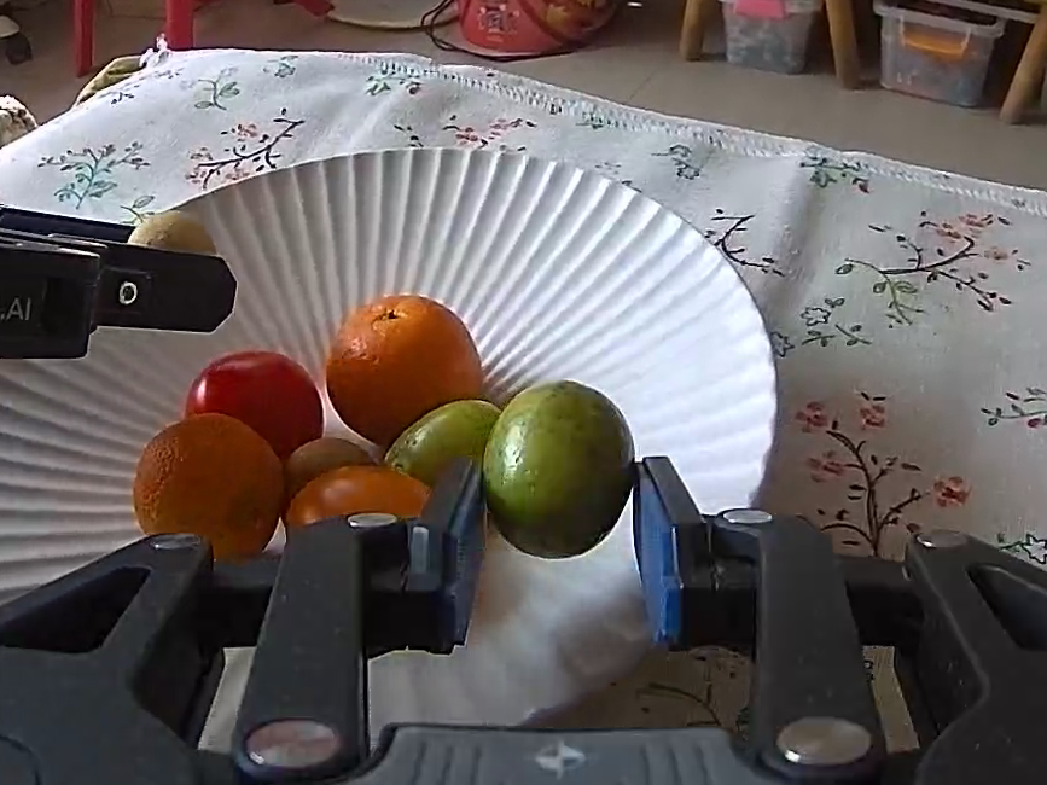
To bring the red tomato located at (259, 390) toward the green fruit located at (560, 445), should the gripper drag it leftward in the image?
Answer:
No.
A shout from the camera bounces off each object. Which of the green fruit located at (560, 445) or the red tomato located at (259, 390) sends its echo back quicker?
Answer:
The green fruit.
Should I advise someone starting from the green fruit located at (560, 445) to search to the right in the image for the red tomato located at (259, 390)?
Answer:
No.
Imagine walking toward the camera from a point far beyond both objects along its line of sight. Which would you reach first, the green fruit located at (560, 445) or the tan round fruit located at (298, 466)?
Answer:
The tan round fruit.
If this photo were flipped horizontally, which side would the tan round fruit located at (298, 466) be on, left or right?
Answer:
Right.
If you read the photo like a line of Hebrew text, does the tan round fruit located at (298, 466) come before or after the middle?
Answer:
After.
